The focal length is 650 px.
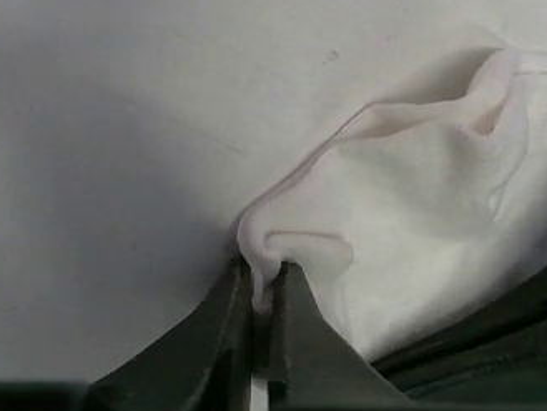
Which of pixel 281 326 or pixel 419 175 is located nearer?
pixel 281 326

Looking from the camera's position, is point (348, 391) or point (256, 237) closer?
point (348, 391)

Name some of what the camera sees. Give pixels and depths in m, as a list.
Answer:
- white sock [429,195]: 0.164 m

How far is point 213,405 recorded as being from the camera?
7.3 centimetres

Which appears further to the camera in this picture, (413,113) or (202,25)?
(413,113)

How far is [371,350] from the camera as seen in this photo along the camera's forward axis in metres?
0.18

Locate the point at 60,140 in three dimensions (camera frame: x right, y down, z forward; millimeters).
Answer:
(-38, -12, 118)

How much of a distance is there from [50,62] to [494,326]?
130 millimetres

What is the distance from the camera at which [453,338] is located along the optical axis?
0.589ft

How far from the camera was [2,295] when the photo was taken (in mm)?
126

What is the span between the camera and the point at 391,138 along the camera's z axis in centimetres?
14.9

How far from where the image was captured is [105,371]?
147 mm

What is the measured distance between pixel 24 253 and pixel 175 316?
3.9 centimetres

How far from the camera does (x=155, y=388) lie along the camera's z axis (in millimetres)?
78

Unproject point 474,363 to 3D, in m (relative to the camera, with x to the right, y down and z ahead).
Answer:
(0.053, 0.041, 0.169)

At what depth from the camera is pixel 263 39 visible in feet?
0.42

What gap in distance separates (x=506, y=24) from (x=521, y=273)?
8.4 cm

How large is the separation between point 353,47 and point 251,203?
0.04 m
